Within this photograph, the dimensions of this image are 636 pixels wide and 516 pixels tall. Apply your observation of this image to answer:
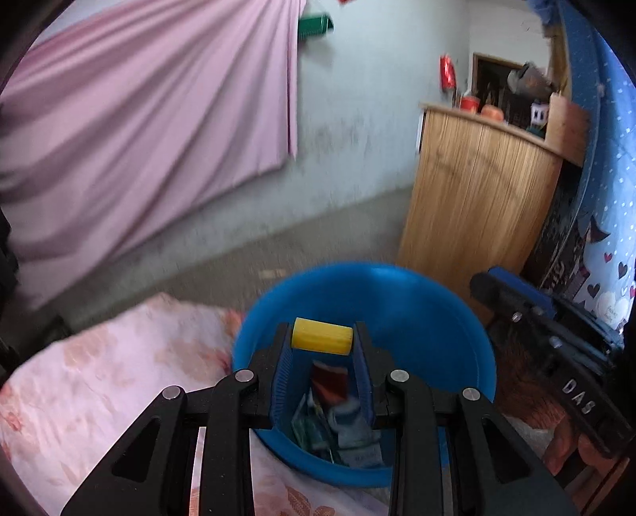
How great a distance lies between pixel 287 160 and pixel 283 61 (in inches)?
20.25

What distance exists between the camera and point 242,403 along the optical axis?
66 millimetres

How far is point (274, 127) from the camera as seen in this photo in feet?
2.989

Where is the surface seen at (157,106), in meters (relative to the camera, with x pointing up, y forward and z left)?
(0.560, 0.567, 0.561)

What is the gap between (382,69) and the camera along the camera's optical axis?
1.213 m

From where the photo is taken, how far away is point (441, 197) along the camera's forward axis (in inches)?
23.99

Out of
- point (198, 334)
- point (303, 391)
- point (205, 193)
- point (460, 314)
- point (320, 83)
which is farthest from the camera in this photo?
point (320, 83)

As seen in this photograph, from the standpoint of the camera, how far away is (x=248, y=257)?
113.1 centimetres

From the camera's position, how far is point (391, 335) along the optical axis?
0.352 m

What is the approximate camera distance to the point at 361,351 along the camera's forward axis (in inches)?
3.59

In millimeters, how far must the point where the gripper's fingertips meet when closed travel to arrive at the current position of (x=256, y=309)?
149

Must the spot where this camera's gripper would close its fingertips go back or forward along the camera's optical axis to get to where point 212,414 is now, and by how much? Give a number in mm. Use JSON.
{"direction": "back", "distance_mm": 76}

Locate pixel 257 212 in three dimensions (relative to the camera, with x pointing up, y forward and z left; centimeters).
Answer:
(27.6, 117.6, 30.5)

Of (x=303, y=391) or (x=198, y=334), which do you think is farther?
(x=303, y=391)

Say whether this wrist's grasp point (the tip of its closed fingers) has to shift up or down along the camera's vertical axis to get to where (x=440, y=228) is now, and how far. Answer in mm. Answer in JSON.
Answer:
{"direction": "up", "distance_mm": 152}

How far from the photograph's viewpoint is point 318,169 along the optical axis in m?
1.315

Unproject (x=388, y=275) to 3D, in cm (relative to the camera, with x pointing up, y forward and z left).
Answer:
(-1.1, 32.1, -9.4)

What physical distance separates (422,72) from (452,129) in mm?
1780

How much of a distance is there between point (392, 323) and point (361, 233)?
106.5cm

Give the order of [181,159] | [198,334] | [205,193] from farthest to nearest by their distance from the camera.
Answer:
[205,193] → [181,159] → [198,334]

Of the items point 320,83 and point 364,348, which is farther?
point 320,83

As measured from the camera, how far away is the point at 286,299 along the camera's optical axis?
0.290 meters

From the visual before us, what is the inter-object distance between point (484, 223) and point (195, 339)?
687 millimetres

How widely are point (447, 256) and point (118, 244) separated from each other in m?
1.127

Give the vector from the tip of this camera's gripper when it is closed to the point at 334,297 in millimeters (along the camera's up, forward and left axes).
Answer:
(-6, 205, -22)

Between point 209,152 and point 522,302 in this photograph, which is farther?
point 209,152

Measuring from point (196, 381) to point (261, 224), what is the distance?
1137 mm
